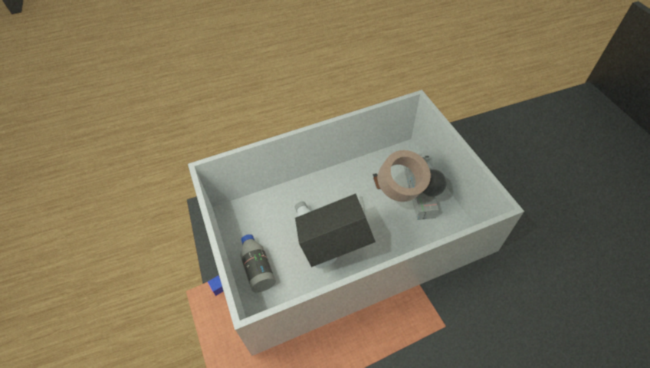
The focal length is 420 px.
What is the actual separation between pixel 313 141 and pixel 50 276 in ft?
4.456

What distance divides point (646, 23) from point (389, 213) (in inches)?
33.23

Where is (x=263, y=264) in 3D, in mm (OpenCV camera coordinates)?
(-135, 175, 916)

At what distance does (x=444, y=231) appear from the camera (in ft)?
3.316

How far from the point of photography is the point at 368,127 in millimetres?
1077

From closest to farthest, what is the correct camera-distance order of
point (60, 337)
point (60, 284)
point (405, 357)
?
point (405, 357), point (60, 337), point (60, 284)

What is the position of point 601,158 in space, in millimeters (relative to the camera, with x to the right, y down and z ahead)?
(747, -69, 1134)

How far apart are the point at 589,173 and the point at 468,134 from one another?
323mm

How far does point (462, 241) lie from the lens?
32.89 inches

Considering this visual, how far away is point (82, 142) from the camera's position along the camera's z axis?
2.133m

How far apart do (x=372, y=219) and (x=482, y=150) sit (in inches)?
15.31

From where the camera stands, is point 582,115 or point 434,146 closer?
point 434,146

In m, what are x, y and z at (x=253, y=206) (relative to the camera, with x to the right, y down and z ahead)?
(-0.183, 0.058, 1.069)

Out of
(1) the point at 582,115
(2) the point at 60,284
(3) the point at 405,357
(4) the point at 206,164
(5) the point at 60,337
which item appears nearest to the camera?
(3) the point at 405,357

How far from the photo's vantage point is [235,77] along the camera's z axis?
2.409 metres

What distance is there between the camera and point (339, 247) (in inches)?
33.93

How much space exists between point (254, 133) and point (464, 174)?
136.3 centimetres

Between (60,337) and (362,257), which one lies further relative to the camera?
(60,337)

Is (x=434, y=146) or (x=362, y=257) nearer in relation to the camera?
(x=362, y=257)

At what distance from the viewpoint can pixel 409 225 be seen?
1024mm

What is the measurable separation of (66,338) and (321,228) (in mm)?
1266

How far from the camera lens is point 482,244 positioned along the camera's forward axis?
2.938ft

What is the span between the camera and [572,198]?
106.0cm
